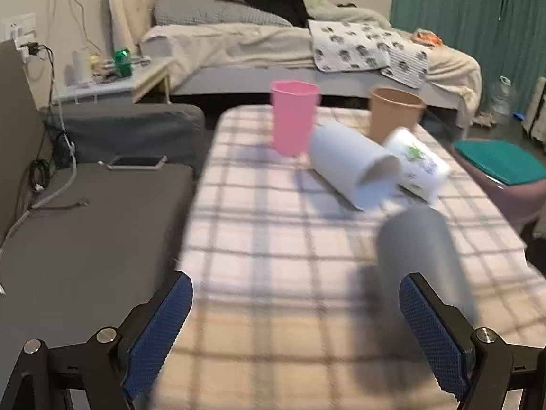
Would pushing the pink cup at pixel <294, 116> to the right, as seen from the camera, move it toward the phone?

no

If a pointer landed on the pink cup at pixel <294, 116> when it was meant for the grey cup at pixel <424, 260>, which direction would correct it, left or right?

right

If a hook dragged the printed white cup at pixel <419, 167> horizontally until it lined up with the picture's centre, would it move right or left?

left

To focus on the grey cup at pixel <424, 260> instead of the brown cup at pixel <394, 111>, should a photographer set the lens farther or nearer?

nearer

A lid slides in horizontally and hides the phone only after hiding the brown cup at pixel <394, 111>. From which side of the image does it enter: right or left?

right

